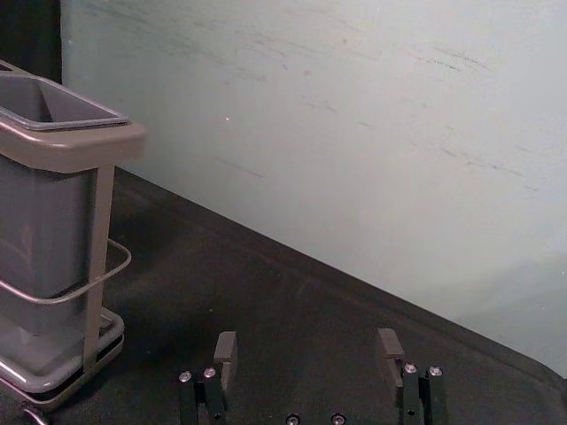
The camera depth at pixel <151, 81> is 743 millimeters.
In camera coordinates, pixel <299, 206> has a depth of 740 millimeters.
Seen from the camera, pixel <308, 82> lies at a depth of 647 millimeters.
Looking through the camera, pixel <146, 62> is about 731 millimeters away.
